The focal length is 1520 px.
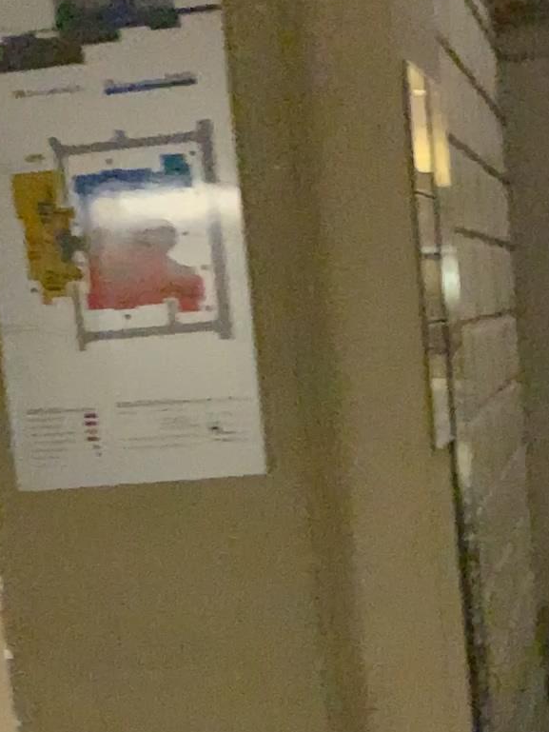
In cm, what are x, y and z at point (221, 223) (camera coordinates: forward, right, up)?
(240, -8, 22)

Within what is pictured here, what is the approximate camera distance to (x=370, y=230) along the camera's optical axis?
2.52 metres

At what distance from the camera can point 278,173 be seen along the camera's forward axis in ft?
8.09

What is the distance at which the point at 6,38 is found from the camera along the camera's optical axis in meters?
2.46

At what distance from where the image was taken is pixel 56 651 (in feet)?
8.33

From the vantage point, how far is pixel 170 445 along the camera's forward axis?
8.01 ft

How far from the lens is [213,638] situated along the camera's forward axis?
2460mm

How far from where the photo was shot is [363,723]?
2491 mm

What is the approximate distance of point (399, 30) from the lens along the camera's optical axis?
2.57m

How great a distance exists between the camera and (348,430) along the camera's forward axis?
8.26 feet
